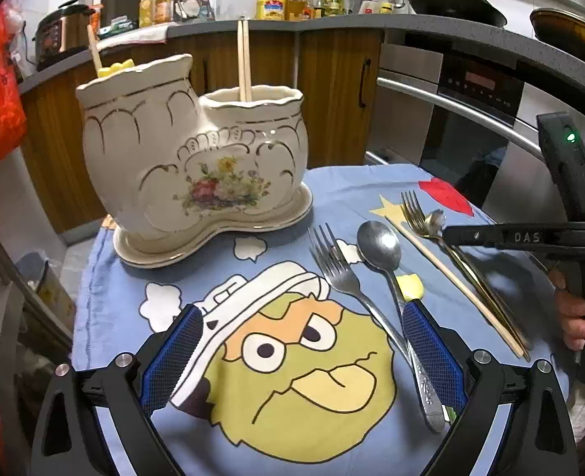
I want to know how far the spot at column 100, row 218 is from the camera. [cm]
91.0cm
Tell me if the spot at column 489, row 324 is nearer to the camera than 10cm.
no
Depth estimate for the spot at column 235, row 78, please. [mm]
835mm
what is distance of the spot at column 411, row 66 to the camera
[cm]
45.5cm
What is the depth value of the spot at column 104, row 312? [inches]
6.0in
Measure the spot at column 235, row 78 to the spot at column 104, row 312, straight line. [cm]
96.4cm
